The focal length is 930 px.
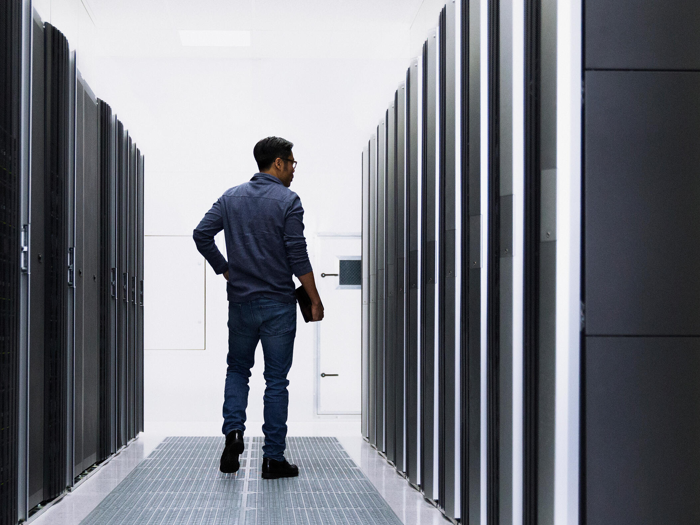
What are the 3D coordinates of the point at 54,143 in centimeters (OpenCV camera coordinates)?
(-127, -51, 395)

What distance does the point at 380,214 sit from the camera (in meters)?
5.65

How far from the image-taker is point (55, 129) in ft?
13.0

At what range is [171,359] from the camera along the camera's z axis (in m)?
8.10

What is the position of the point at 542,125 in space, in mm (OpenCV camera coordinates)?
(475, -340, 2344)

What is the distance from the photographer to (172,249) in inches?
322

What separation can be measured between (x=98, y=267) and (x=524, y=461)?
3.27m

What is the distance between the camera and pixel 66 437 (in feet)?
13.5

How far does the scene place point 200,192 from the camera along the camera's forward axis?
26.8 ft

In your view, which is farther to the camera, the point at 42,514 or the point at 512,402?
the point at 42,514

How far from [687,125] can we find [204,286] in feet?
20.5

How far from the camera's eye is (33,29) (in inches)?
142

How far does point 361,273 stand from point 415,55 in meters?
1.78

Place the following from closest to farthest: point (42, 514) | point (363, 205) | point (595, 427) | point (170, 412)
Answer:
point (595, 427) → point (42, 514) → point (363, 205) → point (170, 412)

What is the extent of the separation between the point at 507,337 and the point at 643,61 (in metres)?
0.82

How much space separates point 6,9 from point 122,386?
3044mm

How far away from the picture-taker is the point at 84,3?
22.0 ft

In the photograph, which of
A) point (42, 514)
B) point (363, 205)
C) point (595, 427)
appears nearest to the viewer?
point (595, 427)

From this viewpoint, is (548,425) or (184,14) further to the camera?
(184,14)

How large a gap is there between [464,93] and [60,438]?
2.26 metres

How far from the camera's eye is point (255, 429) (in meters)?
7.16

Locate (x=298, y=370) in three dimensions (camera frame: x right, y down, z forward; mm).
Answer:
(-459, 950, 8143)

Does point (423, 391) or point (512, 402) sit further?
point (423, 391)
